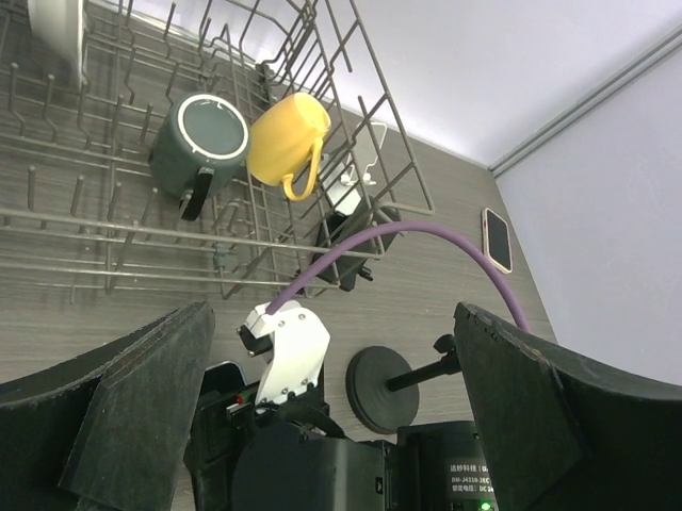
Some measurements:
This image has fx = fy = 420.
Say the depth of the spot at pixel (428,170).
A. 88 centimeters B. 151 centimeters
A. 88 centimeters
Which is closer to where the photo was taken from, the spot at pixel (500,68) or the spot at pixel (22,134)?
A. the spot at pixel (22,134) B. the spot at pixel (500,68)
A. the spot at pixel (22,134)
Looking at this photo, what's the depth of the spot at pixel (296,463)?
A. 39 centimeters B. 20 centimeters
B. 20 centimeters
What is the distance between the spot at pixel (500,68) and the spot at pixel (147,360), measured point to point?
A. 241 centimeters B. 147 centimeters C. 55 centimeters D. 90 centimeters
D. 90 centimeters
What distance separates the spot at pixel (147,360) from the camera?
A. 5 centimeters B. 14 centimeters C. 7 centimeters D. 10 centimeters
D. 10 centimeters
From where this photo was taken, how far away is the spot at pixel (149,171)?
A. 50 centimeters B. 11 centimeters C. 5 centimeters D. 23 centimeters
A. 50 centimeters
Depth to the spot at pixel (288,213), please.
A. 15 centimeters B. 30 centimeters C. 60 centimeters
C. 60 centimeters
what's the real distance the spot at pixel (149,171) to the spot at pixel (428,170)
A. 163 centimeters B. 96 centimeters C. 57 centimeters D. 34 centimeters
C. 57 centimeters
